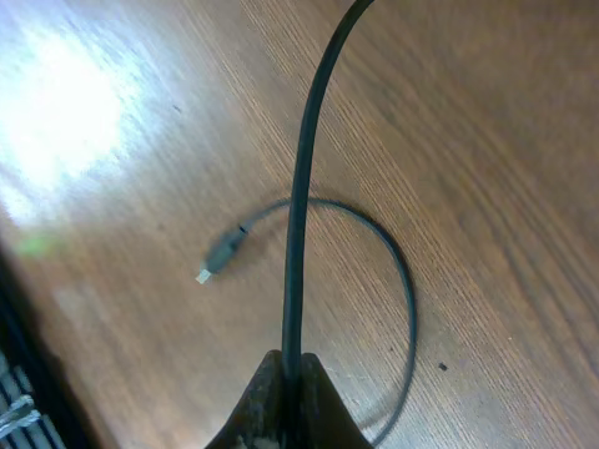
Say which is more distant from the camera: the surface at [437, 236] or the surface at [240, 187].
surface at [240, 187]
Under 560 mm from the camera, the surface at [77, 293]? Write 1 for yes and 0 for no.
1
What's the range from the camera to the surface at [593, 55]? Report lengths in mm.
193
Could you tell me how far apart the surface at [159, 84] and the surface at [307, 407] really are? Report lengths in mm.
254
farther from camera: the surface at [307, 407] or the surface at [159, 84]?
surface at [159, 84]
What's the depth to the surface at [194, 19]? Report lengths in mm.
256
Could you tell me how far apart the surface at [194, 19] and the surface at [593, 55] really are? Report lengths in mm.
223
